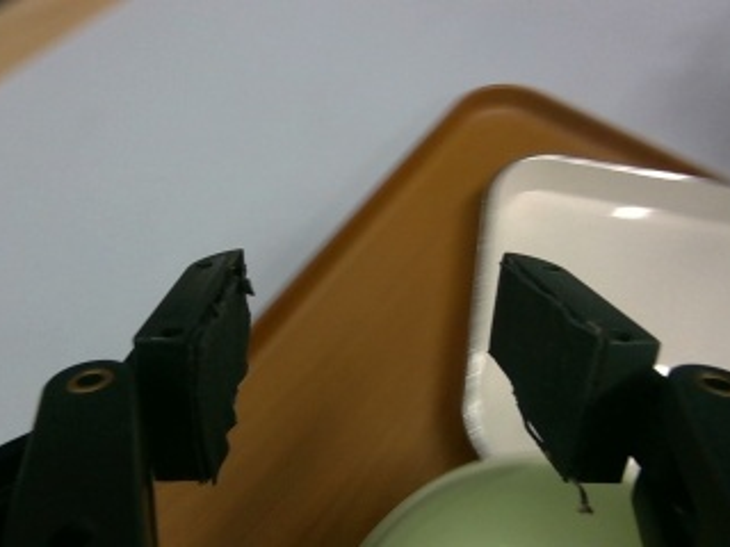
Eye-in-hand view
Query: What's the depth of pixel (x=108, y=333) in this frame?
[A] 0.135m [B] 0.211m
Result: B
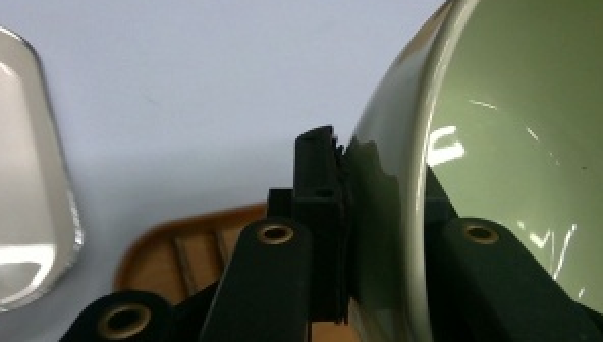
Query: What's the depth of pixel (x=159, y=229) in this frame?
[A] 0.748m [B] 0.211m [C] 0.112m [D] 0.397m
Result: B
